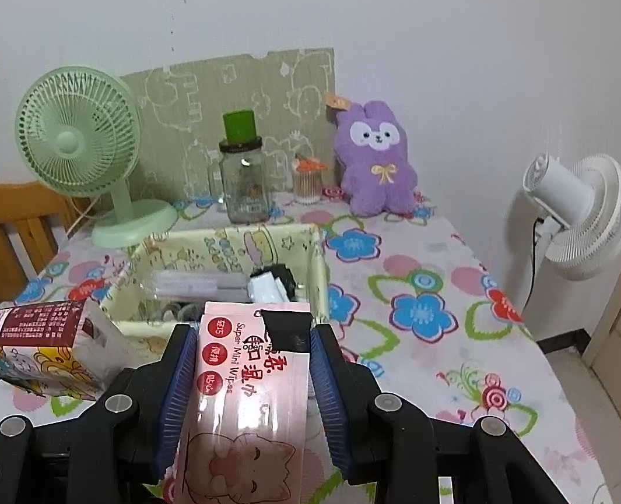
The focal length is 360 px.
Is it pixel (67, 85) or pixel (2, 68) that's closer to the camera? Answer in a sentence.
Pixel (67, 85) sits closer.
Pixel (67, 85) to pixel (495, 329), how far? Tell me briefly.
Roughly 630 mm in a straight line.
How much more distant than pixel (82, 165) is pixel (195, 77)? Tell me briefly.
About 158 mm.
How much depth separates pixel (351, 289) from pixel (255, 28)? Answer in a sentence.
Depth difference is 121 mm.
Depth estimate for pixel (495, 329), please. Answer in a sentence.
I'd estimate 364 mm.
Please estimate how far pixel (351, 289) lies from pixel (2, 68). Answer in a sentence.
I'd say 849 mm.
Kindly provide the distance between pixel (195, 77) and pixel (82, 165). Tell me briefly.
Roughly 285 mm in a straight line.
